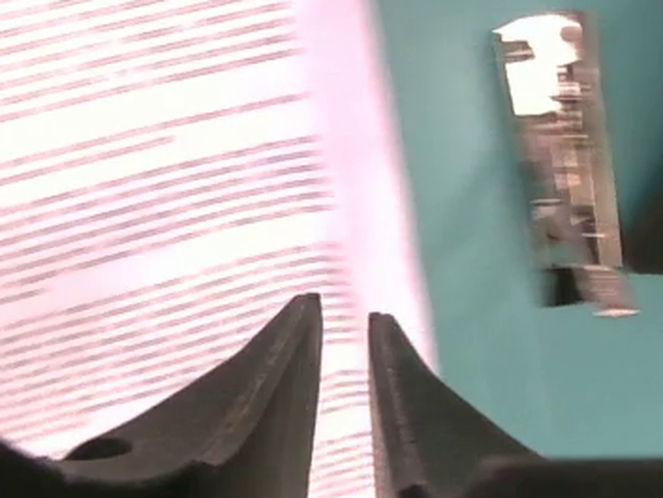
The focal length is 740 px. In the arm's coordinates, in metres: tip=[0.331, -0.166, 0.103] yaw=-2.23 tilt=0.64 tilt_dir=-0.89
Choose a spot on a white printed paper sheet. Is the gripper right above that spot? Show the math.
White printed paper sheet: at (38, 94)
Going straight down, the gripper lands at: (296, 227)
Offset right in the picture ~ -0.072 m
Offset up in the picture ~ 0.043 m
Picture right, in the arm's axes = (cos(yaw), sin(yaw)) = (cos(-2.23), sin(-2.23)) = (-0.612, -0.790)
Picture up, in the arm's axes = (-sin(yaw), cos(yaw)) = (0.790, -0.612)
Move = offset right * picture right + offset up * picture up = -0.072 * (-0.612, -0.790) + 0.043 * (0.790, -0.612) = (0.078, 0.031) m
New position = tip + move = (0.331, -0.166) + (0.078, 0.031) = (0.409, -0.135) m
Distance to move = sqrt(0.078**2 + 0.031**2) = 0.084 m
Lined up (within 0.02 m)? 0.084 >= 0.02, so no
